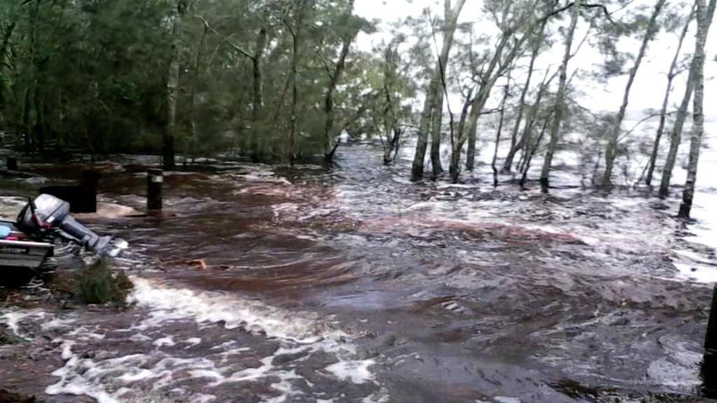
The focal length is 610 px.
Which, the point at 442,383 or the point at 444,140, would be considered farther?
the point at 444,140

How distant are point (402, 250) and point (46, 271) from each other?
19.1 ft

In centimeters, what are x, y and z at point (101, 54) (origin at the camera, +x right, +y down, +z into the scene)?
(-1065, -610, 2523)

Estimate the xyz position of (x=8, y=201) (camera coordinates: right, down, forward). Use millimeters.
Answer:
(-7671, 8, 13344)

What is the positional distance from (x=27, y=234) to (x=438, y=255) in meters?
6.43

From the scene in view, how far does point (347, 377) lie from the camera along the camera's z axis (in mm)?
5508

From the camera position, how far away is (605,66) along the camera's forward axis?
25531 millimetres

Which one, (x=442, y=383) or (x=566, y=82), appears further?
(x=566, y=82)

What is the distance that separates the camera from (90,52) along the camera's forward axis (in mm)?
25156

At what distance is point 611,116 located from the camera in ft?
89.2

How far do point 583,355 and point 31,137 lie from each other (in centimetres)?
2730

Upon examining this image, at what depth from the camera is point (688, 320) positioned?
766 cm

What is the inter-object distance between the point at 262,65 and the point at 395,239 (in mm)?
22255

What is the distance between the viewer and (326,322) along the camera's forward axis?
6.95 m

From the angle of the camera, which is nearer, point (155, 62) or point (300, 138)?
point (155, 62)

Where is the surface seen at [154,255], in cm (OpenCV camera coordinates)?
(-326, 87, 973)

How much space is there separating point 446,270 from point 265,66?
2479 centimetres

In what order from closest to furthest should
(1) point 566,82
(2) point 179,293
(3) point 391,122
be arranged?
(2) point 179,293, (1) point 566,82, (3) point 391,122

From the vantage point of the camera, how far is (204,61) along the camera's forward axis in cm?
2961

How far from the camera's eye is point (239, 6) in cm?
2677

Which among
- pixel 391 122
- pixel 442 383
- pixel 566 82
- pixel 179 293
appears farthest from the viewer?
pixel 391 122

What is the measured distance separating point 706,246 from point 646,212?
5.94 meters

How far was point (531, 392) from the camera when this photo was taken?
538 centimetres
